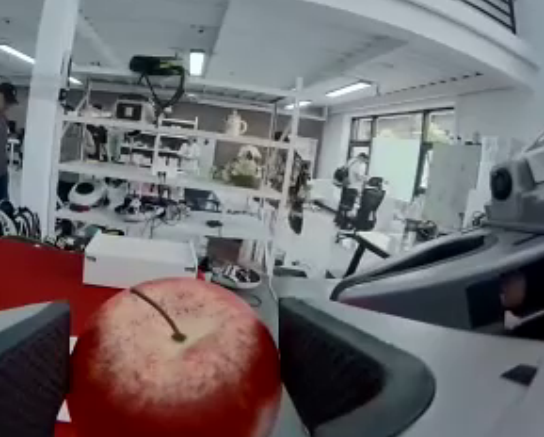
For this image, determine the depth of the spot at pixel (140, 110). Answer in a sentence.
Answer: Seen from the camera, the spot at pixel (140, 110) lies at a depth of 2077mm.
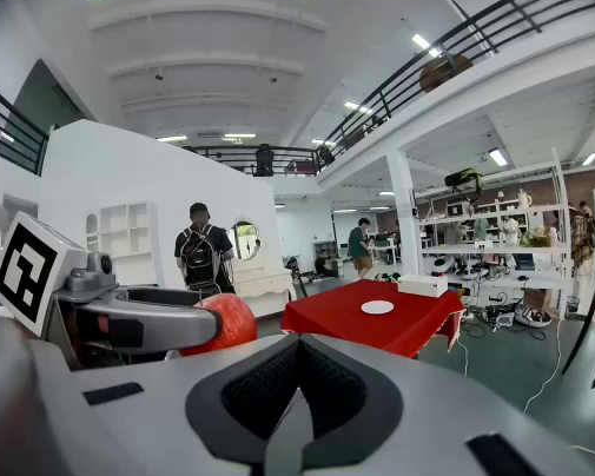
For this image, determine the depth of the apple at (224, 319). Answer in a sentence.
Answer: Seen from the camera, the apple at (224, 319) lies at a depth of 139mm.
